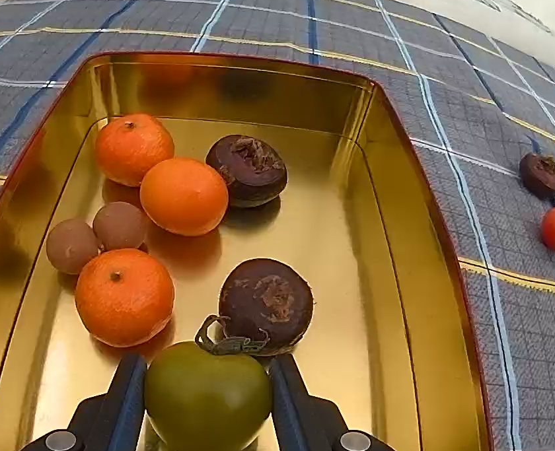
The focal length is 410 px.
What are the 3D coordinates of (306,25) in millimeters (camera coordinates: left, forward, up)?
(-40, 410, 220)

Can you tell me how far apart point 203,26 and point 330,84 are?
20.0cm

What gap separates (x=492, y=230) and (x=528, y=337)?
0.251ft

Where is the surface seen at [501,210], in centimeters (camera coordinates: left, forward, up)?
(-16.3, 26.2, 1.4)

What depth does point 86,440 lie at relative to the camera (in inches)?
2.78

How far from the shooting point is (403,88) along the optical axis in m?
0.345

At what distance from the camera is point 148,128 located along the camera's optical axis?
0.631 feet

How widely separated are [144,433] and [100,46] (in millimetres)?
326

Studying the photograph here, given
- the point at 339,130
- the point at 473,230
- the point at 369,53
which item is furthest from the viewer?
the point at 369,53

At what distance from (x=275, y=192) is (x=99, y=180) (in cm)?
9.6

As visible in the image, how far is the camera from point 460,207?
250mm

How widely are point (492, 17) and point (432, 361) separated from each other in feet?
2.606

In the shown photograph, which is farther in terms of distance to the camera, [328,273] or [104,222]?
[328,273]

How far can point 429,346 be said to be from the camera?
15.9 centimetres

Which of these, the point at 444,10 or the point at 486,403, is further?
the point at 444,10

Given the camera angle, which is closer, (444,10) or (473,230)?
(473,230)

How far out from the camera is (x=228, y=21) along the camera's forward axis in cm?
38.7

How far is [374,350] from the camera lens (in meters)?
0.174

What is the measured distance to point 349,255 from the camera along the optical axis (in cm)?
20.6

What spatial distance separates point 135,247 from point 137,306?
41mm

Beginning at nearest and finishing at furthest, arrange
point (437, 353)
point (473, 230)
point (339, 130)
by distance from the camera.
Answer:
point (437, 353)
point (473, 230)
point (339, 130)

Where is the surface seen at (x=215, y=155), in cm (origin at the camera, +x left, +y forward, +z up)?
(3.0, 20.1, 3.6)

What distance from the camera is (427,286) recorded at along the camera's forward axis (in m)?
0.169
